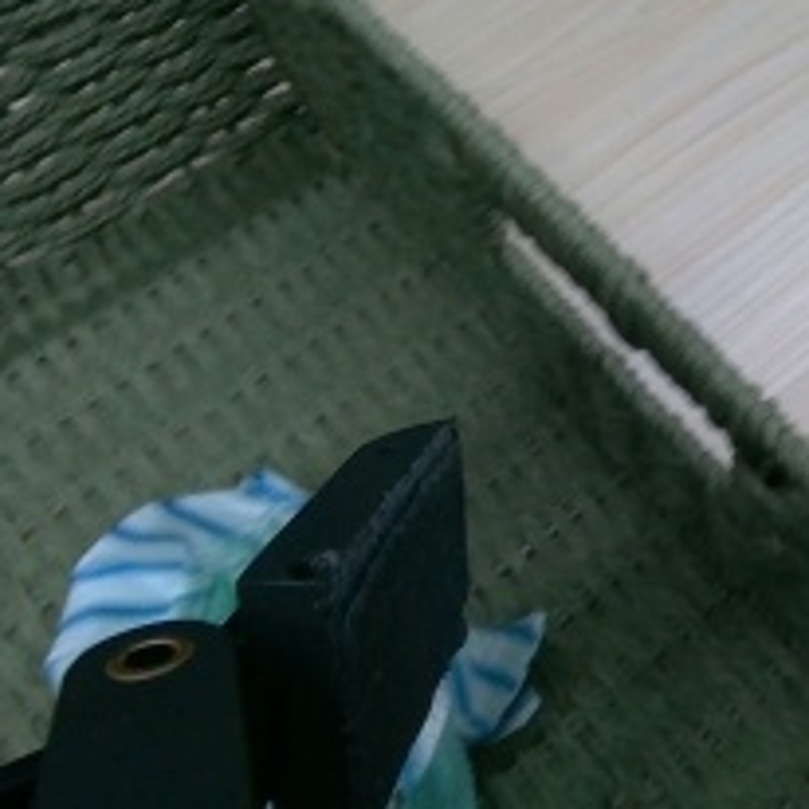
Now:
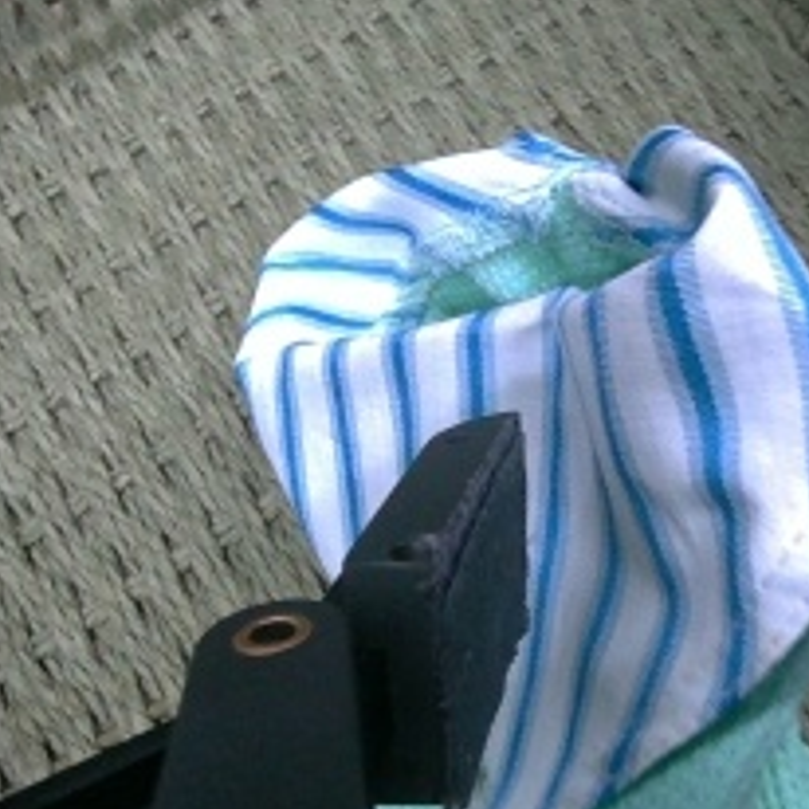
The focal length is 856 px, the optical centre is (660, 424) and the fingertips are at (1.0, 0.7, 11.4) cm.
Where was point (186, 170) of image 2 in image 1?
[16, 489]
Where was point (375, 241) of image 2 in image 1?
[158, 553]
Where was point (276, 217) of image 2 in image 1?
[94, 524]
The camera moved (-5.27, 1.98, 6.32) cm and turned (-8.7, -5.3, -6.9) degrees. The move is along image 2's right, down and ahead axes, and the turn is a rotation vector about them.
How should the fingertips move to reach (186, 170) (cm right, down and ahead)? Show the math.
Same point in image 1: (16, 489)
Lens distortion: small
Without the rotation = (16, 489) rotated by (8.7, 5.3, 6.9) degrees = (133, 290)
Parallax in y = 290 - 170 = 120 px
Pixels from centre = 290 - 424 = -134 px
Depth = (focal length * move down - pixels from centre * move ahead) / parallax = (856 * 1.98 - (-134) * 6.32) / 120 = (1694.88 - (-846.88)) / 120 = 2541.76 / 120 = 21.2 cm
Right of the camera = (x - centre x) * depth / focal length = (186 - 660) * 21.2 / 856 = -11.7 cm
Down from the camera = (y - centre y) * depth / focal length = (170 - 424) * 21.2 / 856 = -6.3 cm
From the fingertips = (right, down, depth) - fingertips = (-11.7, -6.3, 21.2) - (1.0, 0.7, 11.4) = (-12.7, -7.0, 9.8) cm
If I closed now, would that point be between the fingertips? no
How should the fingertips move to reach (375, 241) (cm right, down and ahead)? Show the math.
Same point in image 1: (158, 553)
Lens distortion: small
Without the rotation = (158, 553) rotated by (8.7, 5.3, 6.9) degrees = (258, 366)
Parallax in y = 366 - 241 = 125 px
Pixels from centre = 366 - 424 = -58 px
Depth = (focal length * move down - pixels from centre * move ahead) / parallax = (856 * 1.98 - (-58) * 6.32) / 125 = (1694.88 - (-366.56)) / 125 = 2061.44 / 125 = 16.5 cm
Right of the camera = (x - centre x) * depth / focal length = (375 - 660) * 16.5 / 856 = -5.5 cm
Down from the camera = (y - centre y) * depth / focal length = (241 - 424) * 16.5 / 856 = -3.5 cm
From the fingertips = (right, down, depth) - fingertips = (-5.5, -3.5, 16.5) - (1.0, 0.7, 11.4) = (-6.5, -4.2, 5.1) cm
If I closed now, would that point be between the fingertips? no
